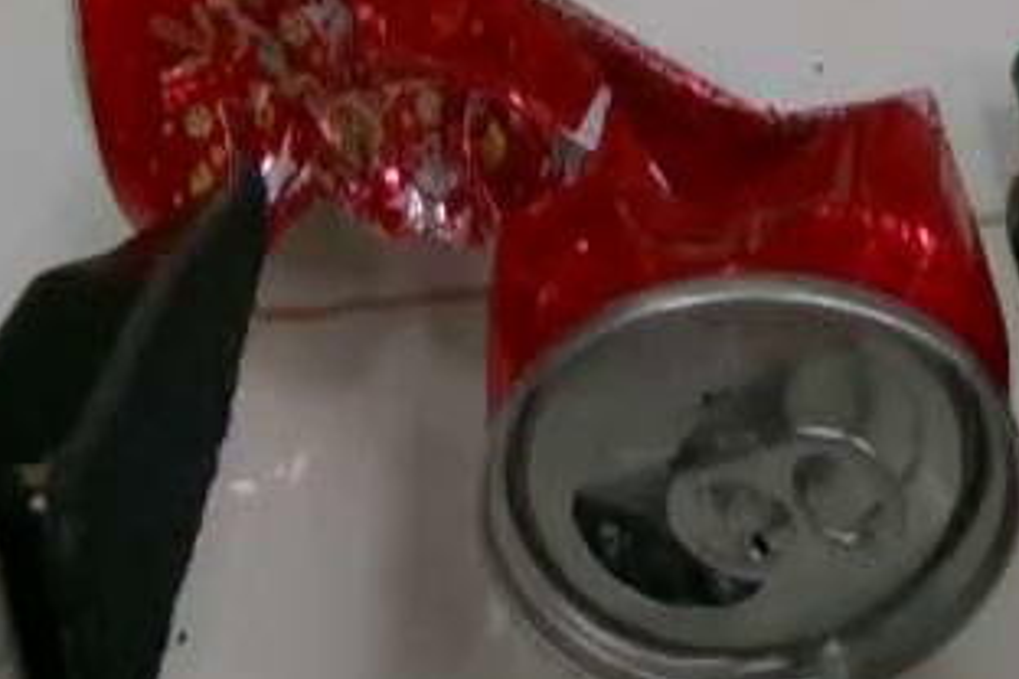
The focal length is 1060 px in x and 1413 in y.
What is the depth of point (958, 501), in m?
0.109
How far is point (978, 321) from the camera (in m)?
0.102
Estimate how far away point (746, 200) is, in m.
0.108
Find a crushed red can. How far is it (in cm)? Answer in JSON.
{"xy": [749, 334], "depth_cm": 10.1}
